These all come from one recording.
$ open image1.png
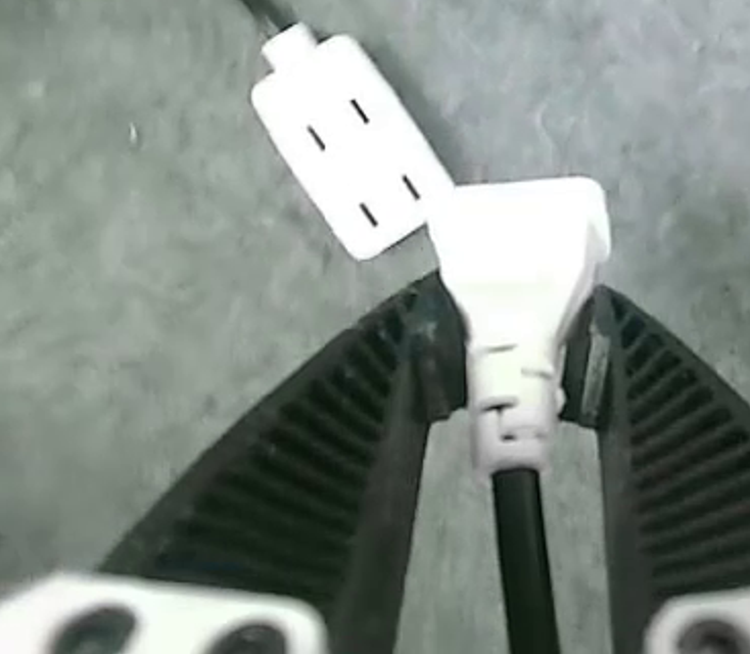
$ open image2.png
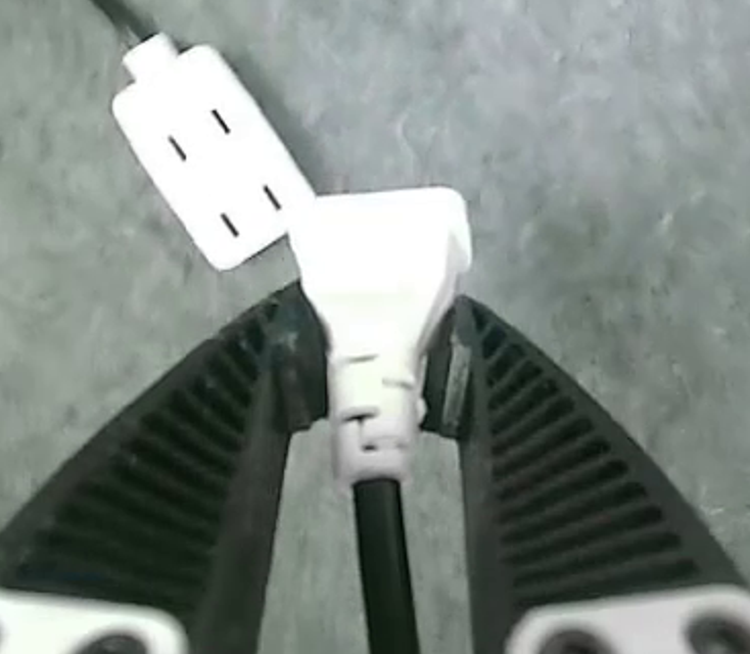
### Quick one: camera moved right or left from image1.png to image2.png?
Right

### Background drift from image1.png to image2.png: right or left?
Left

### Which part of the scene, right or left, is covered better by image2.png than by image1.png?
Right

